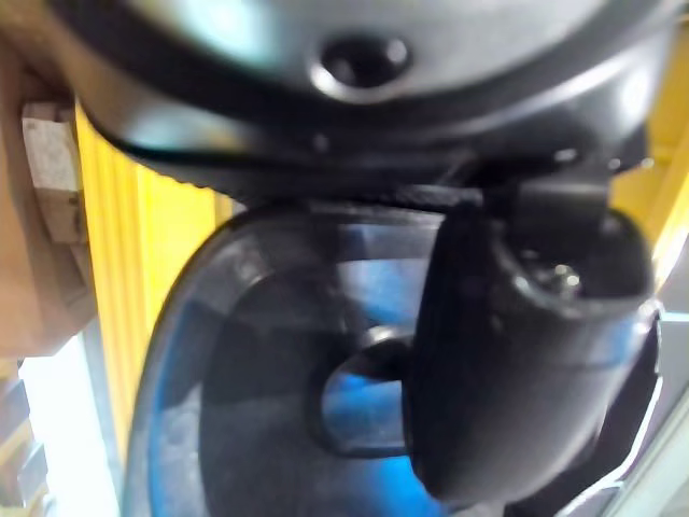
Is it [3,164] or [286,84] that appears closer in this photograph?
[286,84]

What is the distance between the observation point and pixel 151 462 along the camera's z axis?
61mm

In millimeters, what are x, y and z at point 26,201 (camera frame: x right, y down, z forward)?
(-460, -107, 440)

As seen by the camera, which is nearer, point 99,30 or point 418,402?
point 99,30

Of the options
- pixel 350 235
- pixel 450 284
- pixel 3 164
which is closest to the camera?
pixel 450 284

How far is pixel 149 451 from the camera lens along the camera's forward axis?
6.1 centimetres

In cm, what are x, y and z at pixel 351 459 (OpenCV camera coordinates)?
(-0.2, 5.1, 9.1)

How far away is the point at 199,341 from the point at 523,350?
65 millimetres

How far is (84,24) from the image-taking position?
30mm

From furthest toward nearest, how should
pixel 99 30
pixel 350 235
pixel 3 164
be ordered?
pixel 3 164 > pixel 350 235 > pixel 99 30

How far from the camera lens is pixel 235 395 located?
2.85 inches

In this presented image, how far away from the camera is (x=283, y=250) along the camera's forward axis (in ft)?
0.247

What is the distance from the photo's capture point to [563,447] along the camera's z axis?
0.184 feet

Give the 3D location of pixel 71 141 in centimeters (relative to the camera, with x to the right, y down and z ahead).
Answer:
(-39.3, -18.8, 43.7)

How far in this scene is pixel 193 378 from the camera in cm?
7.0

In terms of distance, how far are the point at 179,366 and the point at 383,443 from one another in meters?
0.059

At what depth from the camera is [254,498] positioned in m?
0.083

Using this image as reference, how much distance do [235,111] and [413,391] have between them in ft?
0.209

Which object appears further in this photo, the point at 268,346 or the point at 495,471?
the point at 268,346

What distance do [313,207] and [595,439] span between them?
0.097 meters

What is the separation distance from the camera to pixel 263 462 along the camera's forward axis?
7.6cm

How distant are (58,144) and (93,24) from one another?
22.75 inches

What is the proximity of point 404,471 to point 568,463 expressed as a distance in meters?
0.044
